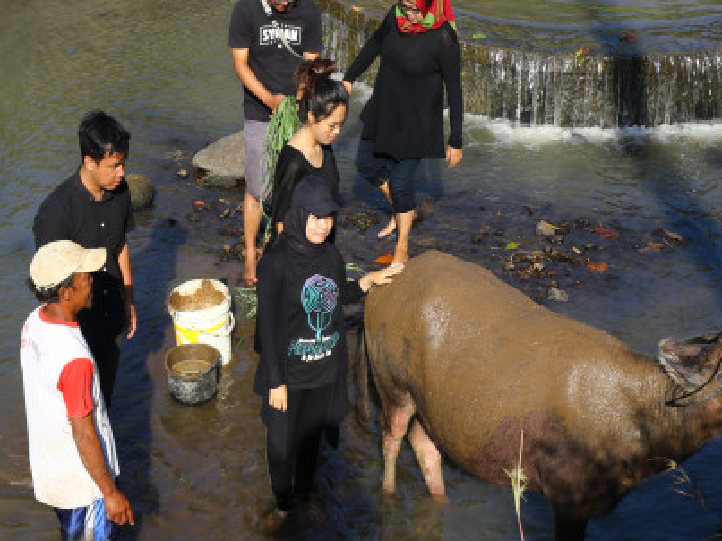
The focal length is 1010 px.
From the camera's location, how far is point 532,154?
40.0 ft

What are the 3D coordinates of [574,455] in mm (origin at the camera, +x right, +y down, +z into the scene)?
(1241, 1080, 5823)

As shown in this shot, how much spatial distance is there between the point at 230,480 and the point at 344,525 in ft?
3.05

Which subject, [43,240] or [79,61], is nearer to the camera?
[43,240]

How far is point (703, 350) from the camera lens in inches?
231

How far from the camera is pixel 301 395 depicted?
6.17 m

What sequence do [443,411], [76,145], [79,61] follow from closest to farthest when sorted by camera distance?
[443,411], [76,145], [79,61]

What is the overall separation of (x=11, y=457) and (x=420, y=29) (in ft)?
14.9

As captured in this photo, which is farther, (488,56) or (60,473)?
(488,56)

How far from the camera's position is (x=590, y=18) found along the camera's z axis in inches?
549

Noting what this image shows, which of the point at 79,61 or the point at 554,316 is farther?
the point at 79,61

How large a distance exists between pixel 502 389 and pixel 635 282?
156 inches

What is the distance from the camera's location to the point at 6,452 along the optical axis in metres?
7.29

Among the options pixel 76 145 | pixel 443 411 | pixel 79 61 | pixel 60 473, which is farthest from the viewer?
pixel 79 61

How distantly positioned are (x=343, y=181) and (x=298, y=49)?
3.22 metres

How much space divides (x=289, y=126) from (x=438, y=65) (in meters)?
1.42

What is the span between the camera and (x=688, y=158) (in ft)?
39.6

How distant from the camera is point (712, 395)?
5675 mm

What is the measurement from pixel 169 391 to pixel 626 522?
3608 mm

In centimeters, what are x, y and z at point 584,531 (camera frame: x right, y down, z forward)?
(135, 157, 602)

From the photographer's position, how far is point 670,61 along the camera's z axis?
12.6 meters

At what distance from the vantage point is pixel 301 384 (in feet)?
20.0

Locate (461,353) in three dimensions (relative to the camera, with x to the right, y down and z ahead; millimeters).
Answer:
(618, 514, 6185)
